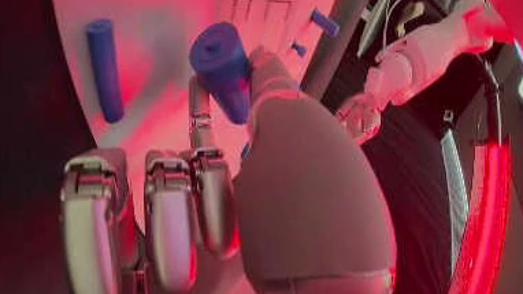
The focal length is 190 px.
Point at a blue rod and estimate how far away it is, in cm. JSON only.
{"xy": [104, 69], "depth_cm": 8.0}
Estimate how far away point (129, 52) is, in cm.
10.0
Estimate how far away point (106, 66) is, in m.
0.080
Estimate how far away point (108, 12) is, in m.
0.078
